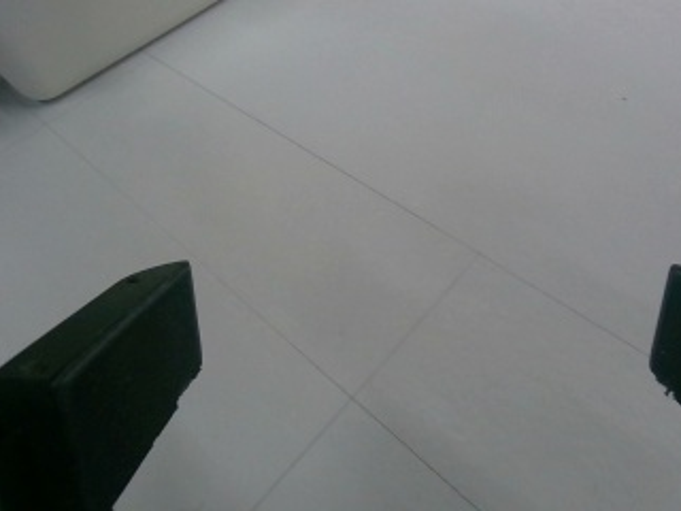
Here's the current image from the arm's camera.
between the bare white table at pixel x=409, y=211 and the point at x=471, y=399 which is further from camera
Answer: The bare white table at pixel x=409, y=211.
Would the point at x=343, y=473 be more than 9.6 cm from the camera in this shot? Return a boolean.
Answer: True
Say how far the point at x=343, y=473 is from the bare white table at pixel x=409, y=211.
Answer: 13.1 cm.
How distant is the point at x=273, y=433 from the point at x=471, y=399?
Answer: 8.4 cm.
whats closer to the camera the point at x=613, y=465 or the point at x=273, y=433
Answer: The point at x=613, y=465.
Say the depth of the point at x=318, y=435.
Answer: 19.3 cm.
Can you estimate how far the point at x=430, y=120 is from the point at x=511, y=28?
Answer: 10.9 cm.
